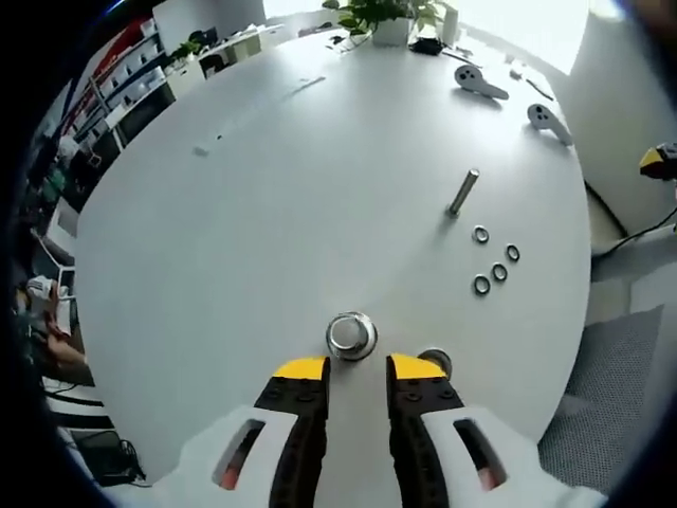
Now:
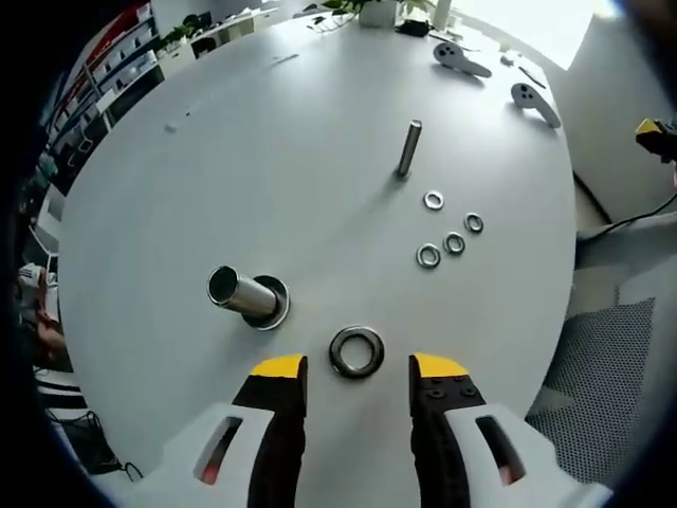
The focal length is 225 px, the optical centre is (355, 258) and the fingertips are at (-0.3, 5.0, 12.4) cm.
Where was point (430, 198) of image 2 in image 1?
[476, 232]
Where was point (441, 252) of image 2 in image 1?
[490, 280]
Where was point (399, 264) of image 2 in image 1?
[458, 293]
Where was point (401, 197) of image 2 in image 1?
[454, 232]
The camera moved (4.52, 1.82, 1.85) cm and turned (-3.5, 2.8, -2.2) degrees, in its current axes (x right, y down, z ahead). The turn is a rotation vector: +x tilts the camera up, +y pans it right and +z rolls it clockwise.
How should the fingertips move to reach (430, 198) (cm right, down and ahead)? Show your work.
Same point in image 1: (476, 232)
Lens distortion: too large to triangulate
Depth by eye ≈ 18.1 cm
Right of the camera ≈ 6.4 cm
Down from the camera ≈ -5.1 cm
Offset = (right, down, depth) − fingertips = (6.4, -5.1, 18.1) − (-0.3, 5.0, 12.4) = (6.7, -10.1, 5.7) cm
Between the fingers? no
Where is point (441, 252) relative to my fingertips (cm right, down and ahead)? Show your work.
Same point in image 1: (490, 280)
Lens distortion: too large to triangulate
Depth by eye ≈ 16.4 cm
Right of the camera ≈ 6.6 cm
Down from the camera ≈ -0.4 cm
Offset = (right, down, depth) − fingertips = (6.6, -0.4, 16.4) − (-0.3, 5.0, 12.4) = (6.9, -5.4, 4.0) cm
Between the fingers? no
